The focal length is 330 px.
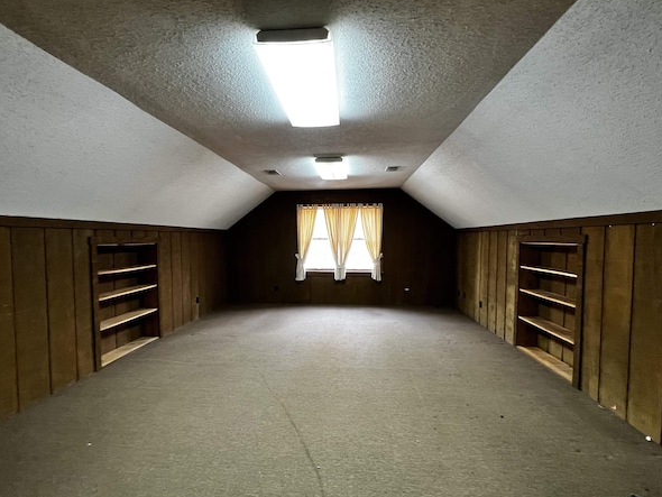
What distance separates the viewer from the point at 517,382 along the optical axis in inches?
122

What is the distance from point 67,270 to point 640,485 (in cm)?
440

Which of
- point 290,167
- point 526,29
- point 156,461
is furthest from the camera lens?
point 290,167

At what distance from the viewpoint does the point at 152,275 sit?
14.5ft

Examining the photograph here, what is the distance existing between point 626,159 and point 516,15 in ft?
4.00

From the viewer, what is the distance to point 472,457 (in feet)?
6.68

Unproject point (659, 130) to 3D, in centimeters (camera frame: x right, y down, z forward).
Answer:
(160, -58, 169)

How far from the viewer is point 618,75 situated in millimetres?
1539

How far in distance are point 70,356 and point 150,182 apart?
1805 mm

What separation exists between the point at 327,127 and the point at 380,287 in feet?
14.6

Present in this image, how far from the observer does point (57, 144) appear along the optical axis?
2.15 m

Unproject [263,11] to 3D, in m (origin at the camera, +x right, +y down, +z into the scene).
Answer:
(-0.28, -0.96, 1.36)

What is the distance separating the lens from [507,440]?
2209mm

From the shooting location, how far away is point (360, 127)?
2815mm

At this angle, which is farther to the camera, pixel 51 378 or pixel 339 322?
pixel 339 322

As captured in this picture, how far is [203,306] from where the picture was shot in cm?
579

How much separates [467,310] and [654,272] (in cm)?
372

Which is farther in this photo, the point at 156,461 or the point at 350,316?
the point at 350,316

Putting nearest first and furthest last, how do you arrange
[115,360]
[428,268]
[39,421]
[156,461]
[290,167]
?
[156,461], [39,421], [115,360], [290,167], [428,268]

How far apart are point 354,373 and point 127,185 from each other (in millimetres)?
2834

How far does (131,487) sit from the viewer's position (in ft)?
5.73

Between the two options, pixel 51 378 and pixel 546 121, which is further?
pixel 51 378

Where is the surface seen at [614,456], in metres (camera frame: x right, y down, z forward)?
(1.73, 1.27, 2.06)
